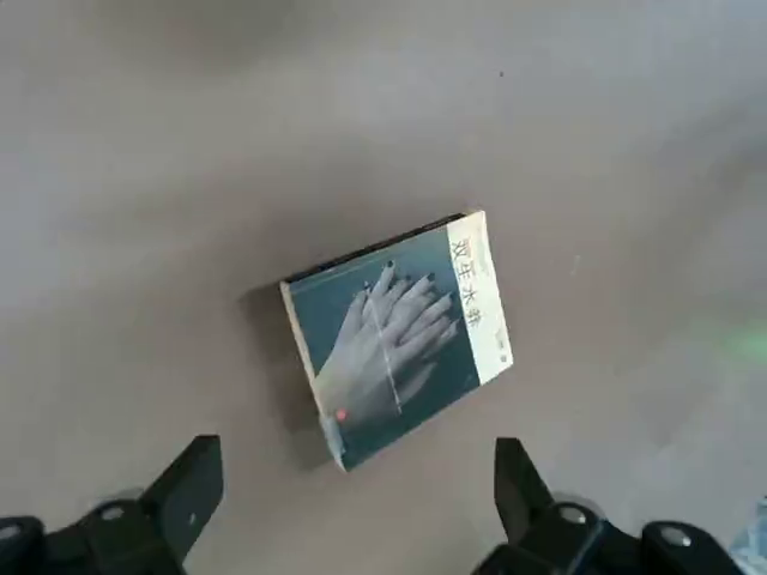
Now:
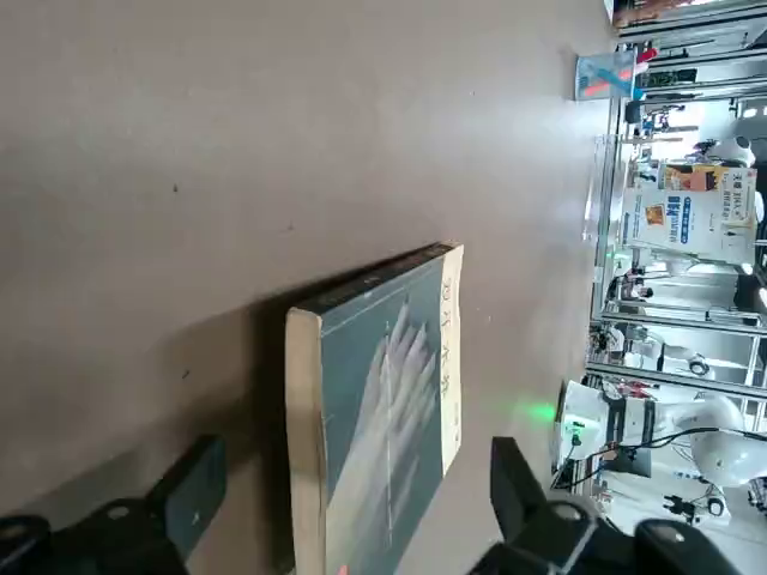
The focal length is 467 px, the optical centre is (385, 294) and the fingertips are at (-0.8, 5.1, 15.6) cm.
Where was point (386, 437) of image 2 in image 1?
[380, 348]
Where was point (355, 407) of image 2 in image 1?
[334, 331]
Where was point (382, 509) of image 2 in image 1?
[385, 390]
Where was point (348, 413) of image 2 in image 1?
[328, 334]
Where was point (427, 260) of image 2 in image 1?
[420, 232]
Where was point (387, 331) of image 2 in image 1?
[368, 285]
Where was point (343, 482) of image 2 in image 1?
[328, 368]
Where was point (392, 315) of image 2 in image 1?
[372, 275]
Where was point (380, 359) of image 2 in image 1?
[362, 302]
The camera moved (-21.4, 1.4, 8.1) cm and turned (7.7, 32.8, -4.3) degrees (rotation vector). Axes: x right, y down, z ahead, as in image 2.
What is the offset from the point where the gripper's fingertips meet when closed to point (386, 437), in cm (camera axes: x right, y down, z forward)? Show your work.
Same point in image 1: (380, 348)
Lens distortion: small
Without the rotation = (380, 348) rotated by (-7.7, -32.8, 4.3) degrees = (63, 420)
Shift in x = 63 - 386 = -323 px
Pixels from centre = 63 - 385 = -322 px
Depth = (focal length × move right - pixels from centre × move ahead) / shift = (467 × (-21.4) - (-322) × 8.1) / (-323) = (-9993.8 - (-2608.2)) / (-323) = -7385.6 / (-323) = 22.9 cm
Right of the camera = (x - centre x) × depth / focal length = (386 - 385) × 22.9 / 467 = 0.0 cm
Down from the camera = (y - centre y) × depth / focal length = (437 - 294) × 22.9 / 467 = 7.0 cm
Offset = (right, down, depth) - fingertips = (0.0, 7.0, 22.9) - (-0.8, 5.1, 15.6) = (0.8, 1.9, 7.3) cm
Would closing now pinch that exact spot? no
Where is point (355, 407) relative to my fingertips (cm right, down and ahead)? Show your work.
Same point in image 1: (334, 331)
Lens distortion: small
Without the rotation = (334, 331) rotated by (-7.7, -32.8, 4.3) degrees = (-6, 400)
Shift in x = -6 - 355 = -361 px
Pixels from centre = -6 - 385 = -391 px
Depth = (focal length × move right - pixels from centre × move ahead) / shift = (467 × (-21.4) - (-391) × 8.1) / (-361) = (-9993.8 - (-3167.1)) / (-361) = -6826.7 / (-361) = 18.9 cm
Right of the camera = (x - centre x) × depth / focal length = (355 - 385) × 18.9 / 467 = -1.2 cm
Down from the camera = (y - centre y) × depth / focal length = (407 - 294) × 18.9 / 467 = 4.6 cm
Offset = (right, down, depth) - fingertips = (-1.2, 4.6, 18.9) - (-0.8, 5.1, 15.6) = (-0.4, -0.5, 3.3) cm
Would closing now pinch that exact spot? no
